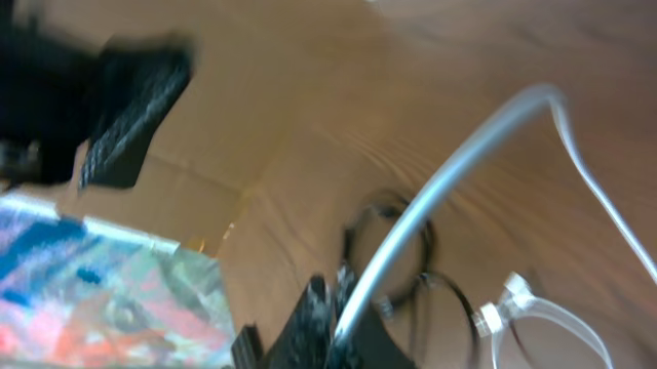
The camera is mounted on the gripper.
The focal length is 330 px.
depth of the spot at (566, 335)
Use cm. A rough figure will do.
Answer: approximately 27 centimeters
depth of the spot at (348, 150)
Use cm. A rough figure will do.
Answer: approximately 62 centimeters
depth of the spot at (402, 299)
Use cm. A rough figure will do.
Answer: approximately 41 centimeters
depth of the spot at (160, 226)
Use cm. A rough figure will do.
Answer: approximately 87 centimeters
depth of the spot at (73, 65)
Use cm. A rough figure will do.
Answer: approximately 15 centimeters
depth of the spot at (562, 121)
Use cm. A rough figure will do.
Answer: approximately 34 centimeters
